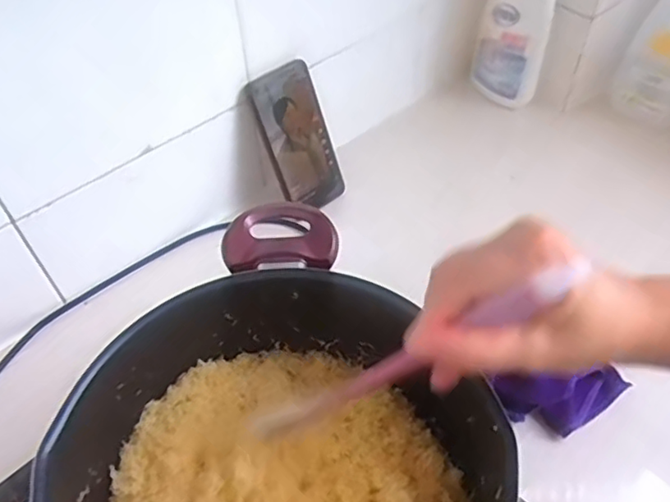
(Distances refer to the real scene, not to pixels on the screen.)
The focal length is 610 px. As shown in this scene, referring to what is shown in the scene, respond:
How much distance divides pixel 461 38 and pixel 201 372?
0.59m

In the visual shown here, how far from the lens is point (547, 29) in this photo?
73.4 cm

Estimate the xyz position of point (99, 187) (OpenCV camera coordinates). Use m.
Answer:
(-0.220, -0.060, 0.570)

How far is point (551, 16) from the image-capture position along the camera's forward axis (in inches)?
28.68

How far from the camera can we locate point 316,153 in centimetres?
68.1

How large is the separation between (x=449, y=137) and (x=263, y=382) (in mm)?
457

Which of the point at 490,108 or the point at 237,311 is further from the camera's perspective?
the point at 490,108

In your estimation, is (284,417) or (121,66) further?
(121,66)

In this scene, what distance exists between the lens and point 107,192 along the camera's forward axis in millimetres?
580

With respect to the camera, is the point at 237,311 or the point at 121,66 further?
the point at 121,66

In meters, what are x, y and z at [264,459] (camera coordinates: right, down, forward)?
(-0.045, 0.135, 0.392)

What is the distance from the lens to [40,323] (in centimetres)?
61.1

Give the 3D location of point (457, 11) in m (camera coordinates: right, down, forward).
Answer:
(0.163, -0.317, 0.806)

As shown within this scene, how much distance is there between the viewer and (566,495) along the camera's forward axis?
1.84 m

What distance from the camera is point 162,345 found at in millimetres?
412

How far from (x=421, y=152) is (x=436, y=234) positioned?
104 mm

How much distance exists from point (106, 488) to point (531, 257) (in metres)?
0.31

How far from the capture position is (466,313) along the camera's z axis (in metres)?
0.29

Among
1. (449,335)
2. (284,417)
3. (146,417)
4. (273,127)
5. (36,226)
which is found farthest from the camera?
(273,127)

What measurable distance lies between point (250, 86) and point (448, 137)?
284 millimetres

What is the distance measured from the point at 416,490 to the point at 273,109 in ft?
1.34

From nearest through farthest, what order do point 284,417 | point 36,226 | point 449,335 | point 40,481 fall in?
point 449,335
point 40,481
point 284,417
point 36,226

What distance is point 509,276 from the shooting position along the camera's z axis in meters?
0.28
